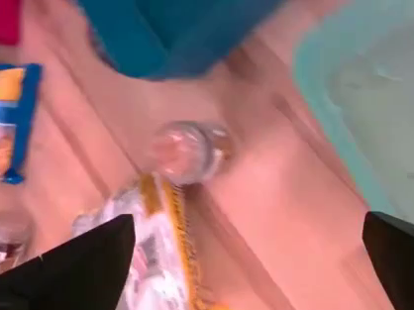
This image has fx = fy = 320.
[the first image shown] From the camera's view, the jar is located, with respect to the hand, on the left.
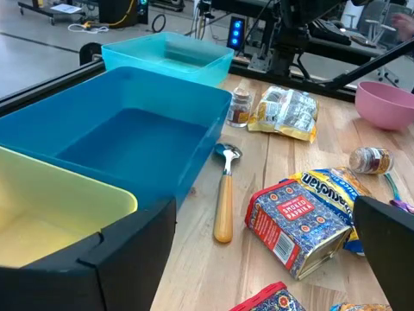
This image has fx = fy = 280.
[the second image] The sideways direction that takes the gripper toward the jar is right.
